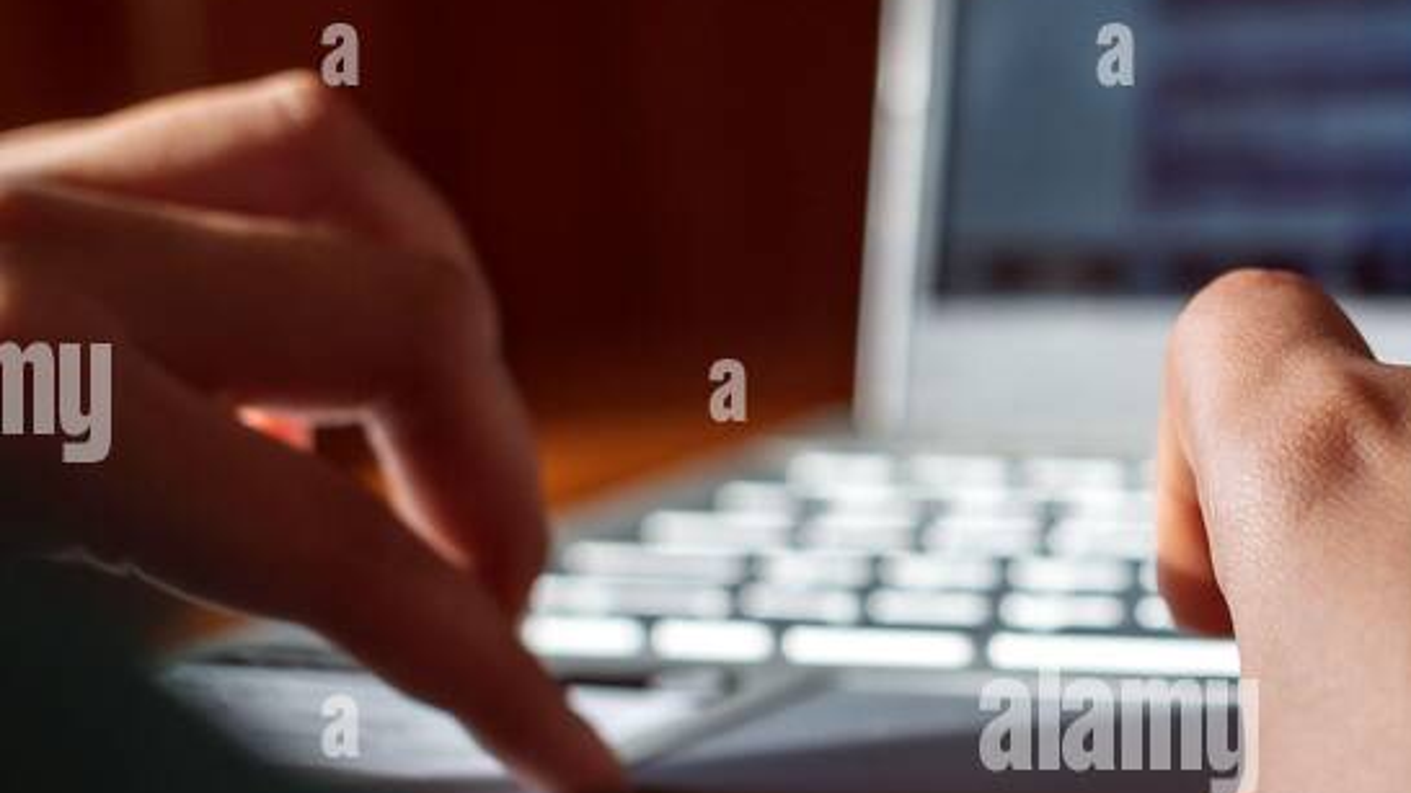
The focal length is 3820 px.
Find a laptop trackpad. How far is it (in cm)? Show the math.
Location: (960, 760)
Endpoints: (637, 768), (1233, 755)
Size in pixels = √((1233 − 637)² + (768 − 755)²) = 596 px
Real size ≈ 10.0 cm
Depth = focal length × real size ÷ size in pixels = 3820 × 10.0 ÷ 596 = 64.1 cm
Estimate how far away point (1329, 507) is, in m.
0.577
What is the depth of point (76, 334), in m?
0.658
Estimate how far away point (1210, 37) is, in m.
0.941
